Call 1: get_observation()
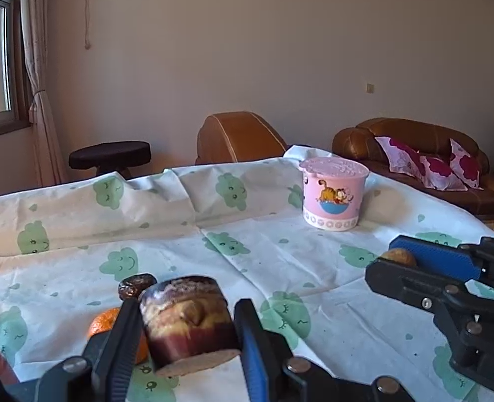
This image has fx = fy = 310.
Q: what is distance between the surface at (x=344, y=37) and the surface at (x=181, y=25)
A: Around 1.44 metres
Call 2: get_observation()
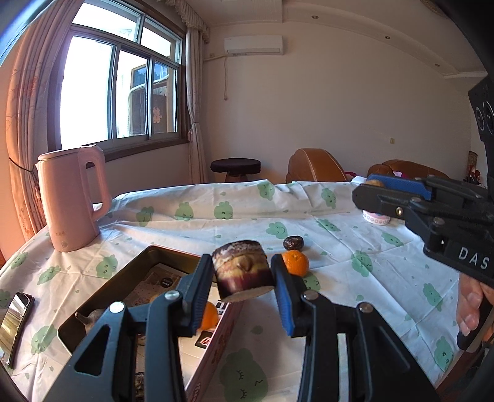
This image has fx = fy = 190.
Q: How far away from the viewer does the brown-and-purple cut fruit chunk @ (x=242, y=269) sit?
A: Around 0.10 metres
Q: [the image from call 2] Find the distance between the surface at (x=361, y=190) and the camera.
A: Around 0.11 metres
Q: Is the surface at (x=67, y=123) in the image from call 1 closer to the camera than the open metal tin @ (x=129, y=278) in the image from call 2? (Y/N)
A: N
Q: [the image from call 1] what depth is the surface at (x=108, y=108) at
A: Around 2.23 metres
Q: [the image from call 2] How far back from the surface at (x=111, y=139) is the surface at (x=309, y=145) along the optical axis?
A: Around 1.20 metres
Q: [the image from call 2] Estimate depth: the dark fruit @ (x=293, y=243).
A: Around 0.31 metres
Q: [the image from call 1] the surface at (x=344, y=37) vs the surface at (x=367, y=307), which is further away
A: The surface at (x=344, y=37)
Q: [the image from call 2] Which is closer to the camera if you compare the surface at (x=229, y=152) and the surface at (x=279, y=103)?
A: The surface at (x=279, y=103)
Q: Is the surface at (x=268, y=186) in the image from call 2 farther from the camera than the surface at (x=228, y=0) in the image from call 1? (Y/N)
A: N
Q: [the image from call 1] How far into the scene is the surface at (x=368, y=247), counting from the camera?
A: Around 0.37 metres
